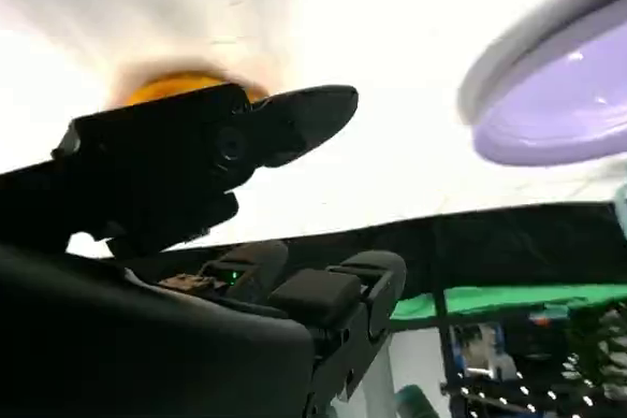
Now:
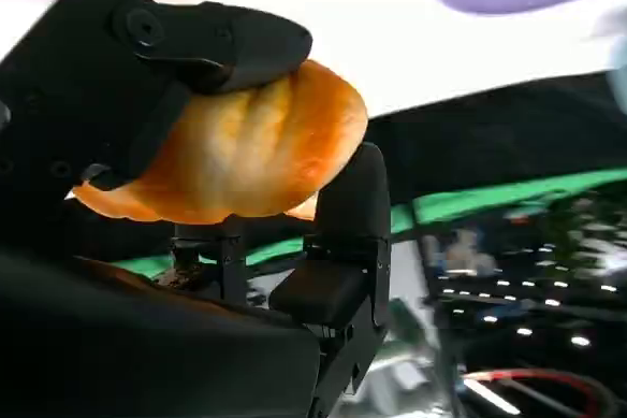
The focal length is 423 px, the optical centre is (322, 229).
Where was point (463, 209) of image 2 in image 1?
[488, 304]
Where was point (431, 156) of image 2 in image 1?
[461, 252]
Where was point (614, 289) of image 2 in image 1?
out of view
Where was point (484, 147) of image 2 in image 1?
[511, 250]
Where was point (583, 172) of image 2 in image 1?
[601, 284]
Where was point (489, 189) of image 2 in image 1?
[513, 289]
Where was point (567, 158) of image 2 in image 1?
[587, 269]
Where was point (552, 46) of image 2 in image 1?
[567, 181]
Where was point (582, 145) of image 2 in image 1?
[602, 259]
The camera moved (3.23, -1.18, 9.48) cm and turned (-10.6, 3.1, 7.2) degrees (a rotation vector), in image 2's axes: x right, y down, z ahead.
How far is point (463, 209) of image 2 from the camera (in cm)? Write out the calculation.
In image 1: (488, 304)
Lens distortion: small
Without the rotation = (488, 304) rotated by (10.6, -3.1, -7.2) degrees = (463, 205)
Shift in y = 205 - 209 = -4 px, too small to triangulate
Estimated depth: about 89.2 cm
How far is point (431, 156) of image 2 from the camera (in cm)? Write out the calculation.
In image 1: (461, 252)
Lens distortion: small
Without the rotation = (461, 252) rotated by (10.6, -3.1, -7.2) degrees = (434, 158)
Shift in x = 434 - 431 = 3 px, too small to triangulate
Estimated depth: about 78.1 cm
